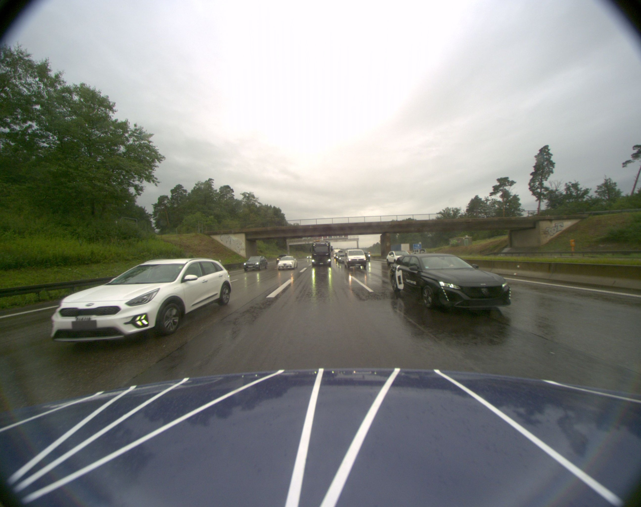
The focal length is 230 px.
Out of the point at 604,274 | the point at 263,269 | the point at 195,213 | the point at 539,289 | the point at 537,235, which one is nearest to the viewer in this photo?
the point at 604,274

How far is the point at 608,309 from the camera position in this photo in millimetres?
7978

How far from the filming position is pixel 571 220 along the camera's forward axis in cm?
3594

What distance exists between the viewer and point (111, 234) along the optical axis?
57.6 feet

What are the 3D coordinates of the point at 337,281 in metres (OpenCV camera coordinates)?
(0.91, 1.47, 13.31)

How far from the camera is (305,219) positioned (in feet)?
122

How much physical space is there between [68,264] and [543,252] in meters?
51.4

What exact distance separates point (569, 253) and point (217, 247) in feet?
158

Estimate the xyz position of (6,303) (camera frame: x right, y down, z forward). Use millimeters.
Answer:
(-11543, 1733, 8238)

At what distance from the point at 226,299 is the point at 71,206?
2291cm

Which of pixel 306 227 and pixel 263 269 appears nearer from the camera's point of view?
pixel 263 269

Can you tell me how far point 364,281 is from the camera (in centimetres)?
2265

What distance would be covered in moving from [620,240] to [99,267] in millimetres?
53282

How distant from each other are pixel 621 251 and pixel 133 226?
5066cm

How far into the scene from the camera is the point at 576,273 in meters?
9.06

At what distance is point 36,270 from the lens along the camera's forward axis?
11182 mm

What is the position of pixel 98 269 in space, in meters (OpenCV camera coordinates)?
(-13.68, 0.86, 13.81)

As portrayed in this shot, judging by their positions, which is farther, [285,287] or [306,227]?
[306,227]

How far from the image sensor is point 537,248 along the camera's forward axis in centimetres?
3619

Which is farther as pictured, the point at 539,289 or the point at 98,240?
the point at 98,240

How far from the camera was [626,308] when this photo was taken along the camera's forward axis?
755cm

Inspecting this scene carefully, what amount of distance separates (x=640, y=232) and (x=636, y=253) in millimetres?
5196

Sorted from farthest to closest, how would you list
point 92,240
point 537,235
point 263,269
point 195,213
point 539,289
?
point 195,213
point 537,235
point 263,269
point 92,240
point 539,289
